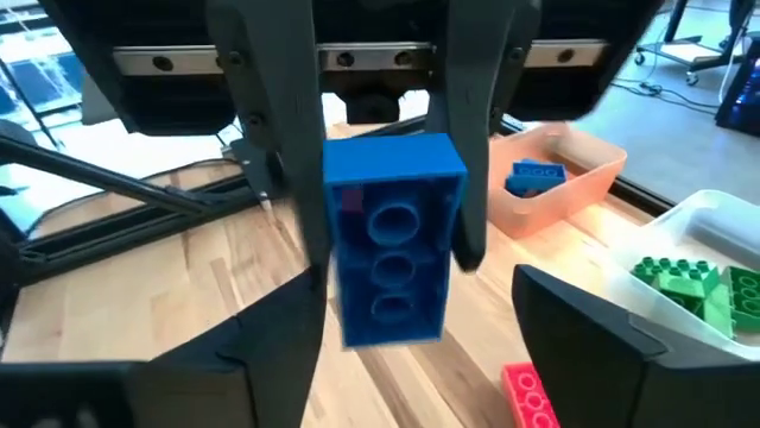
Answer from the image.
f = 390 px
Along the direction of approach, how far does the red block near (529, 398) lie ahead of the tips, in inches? 5.4 in
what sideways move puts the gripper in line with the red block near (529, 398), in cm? 10.2 cm to the right
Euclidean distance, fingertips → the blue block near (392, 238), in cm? 1.6 cm
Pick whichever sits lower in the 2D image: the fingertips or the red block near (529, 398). the red block near (529, 398)
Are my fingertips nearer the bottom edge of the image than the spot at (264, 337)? no
